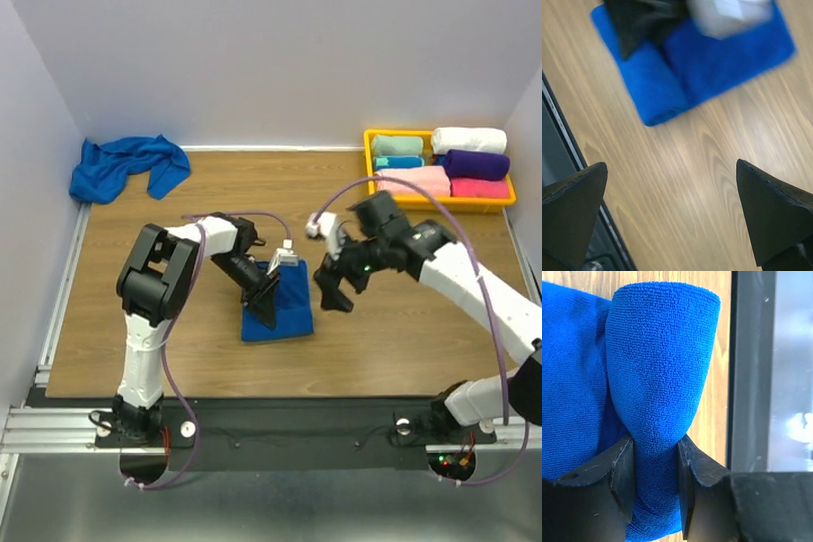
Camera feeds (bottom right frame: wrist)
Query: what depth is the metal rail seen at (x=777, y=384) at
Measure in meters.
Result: 0.404 m
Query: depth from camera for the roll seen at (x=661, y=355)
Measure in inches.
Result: 4.3 in
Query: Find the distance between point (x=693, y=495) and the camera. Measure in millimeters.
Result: 80 mm
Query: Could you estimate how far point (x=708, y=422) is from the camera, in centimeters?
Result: 24.5 cm
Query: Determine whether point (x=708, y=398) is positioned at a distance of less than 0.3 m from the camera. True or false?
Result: true
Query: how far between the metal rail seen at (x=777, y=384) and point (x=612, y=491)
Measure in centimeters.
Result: 38.4 cm
